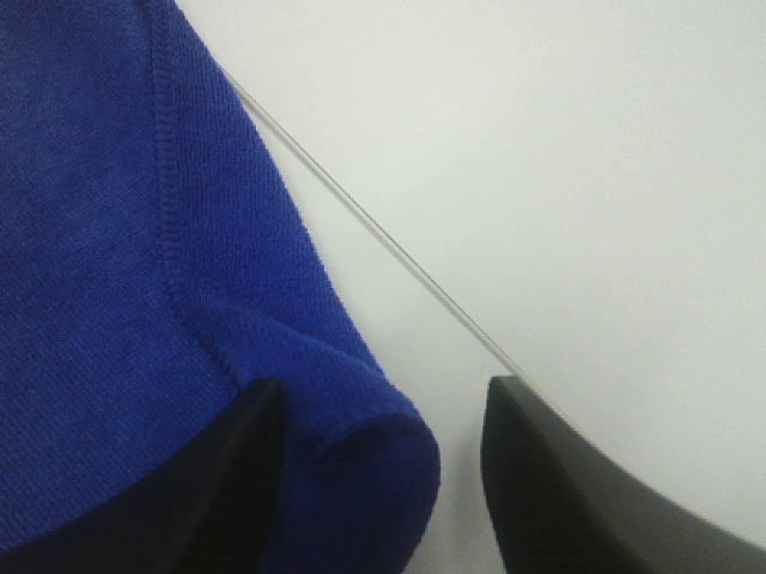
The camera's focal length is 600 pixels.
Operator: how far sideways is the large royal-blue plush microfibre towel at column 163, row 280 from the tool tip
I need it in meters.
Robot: Left 0.057 meters
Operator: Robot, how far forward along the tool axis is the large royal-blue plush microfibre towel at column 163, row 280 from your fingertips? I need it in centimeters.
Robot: Around 4.7 centimeters
